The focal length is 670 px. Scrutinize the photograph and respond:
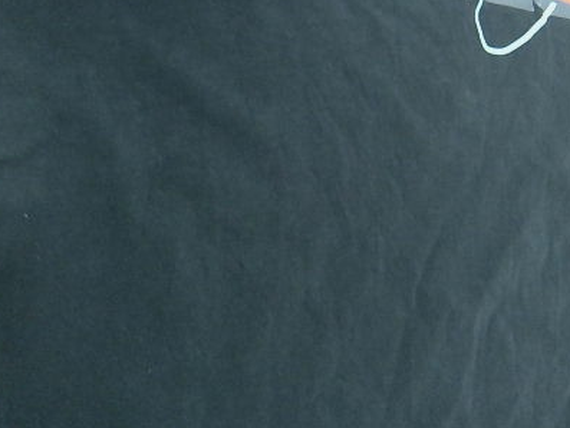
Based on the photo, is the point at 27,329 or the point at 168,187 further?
the point at 168,187

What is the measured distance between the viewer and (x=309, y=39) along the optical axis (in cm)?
30.1

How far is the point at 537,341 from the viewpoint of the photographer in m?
0.35

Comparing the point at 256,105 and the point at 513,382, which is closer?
the point at 256,105

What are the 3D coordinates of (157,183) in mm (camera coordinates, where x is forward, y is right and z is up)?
(264, -50, 12)

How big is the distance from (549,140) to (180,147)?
0.715 ft

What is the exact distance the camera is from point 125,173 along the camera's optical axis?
10.20 inches

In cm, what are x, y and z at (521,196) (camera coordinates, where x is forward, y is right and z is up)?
(35.7, 12.9, 1.0)

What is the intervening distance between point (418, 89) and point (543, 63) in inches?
3.83

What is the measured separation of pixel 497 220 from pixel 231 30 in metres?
0.17

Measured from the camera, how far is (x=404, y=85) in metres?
0.33

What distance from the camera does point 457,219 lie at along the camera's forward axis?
0.33 metres

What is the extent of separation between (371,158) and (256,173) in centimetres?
6.1

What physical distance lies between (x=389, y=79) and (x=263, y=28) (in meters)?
0.07

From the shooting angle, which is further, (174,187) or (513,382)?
(513,382)

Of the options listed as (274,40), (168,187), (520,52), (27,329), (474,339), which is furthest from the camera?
(520,52)

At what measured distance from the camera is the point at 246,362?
27.6 cm

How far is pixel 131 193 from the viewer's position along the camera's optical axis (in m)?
0.26

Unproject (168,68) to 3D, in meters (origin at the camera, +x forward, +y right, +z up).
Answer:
(0.269, -0.047, 0.059)

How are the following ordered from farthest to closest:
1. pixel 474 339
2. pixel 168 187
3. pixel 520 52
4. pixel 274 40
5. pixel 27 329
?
pixel 520 52, pixel 474 339, pixel 274 40, pixel 168 187, pixel 27 329

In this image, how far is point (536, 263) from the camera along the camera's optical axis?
0.36 meters

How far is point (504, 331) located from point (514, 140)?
0.10 m

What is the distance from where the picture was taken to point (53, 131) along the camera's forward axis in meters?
0.25
